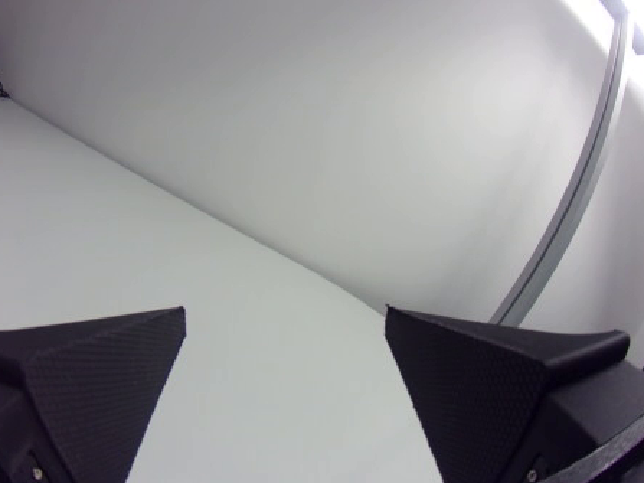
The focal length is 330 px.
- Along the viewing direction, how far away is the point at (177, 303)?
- 389 millimetres.
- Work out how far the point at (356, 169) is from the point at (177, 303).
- 526 millimetres.
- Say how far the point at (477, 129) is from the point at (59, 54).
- 1193 millimetres.
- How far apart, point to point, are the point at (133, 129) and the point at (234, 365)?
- 666 millimetres.
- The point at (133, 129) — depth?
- 695 millimetres.
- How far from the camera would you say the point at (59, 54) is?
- 600 millimetres.
